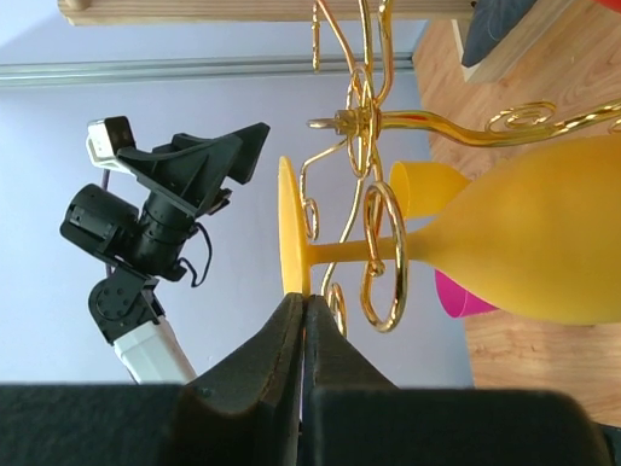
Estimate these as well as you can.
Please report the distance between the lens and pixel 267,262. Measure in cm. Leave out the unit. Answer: 92.4
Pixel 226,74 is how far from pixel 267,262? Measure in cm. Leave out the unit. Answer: 41.4
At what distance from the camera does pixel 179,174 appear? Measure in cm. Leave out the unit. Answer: 46.9
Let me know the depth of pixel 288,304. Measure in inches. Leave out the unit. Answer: 5.2
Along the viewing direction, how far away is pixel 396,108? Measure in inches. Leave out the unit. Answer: 41.3
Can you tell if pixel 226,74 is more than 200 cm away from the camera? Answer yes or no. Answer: No.
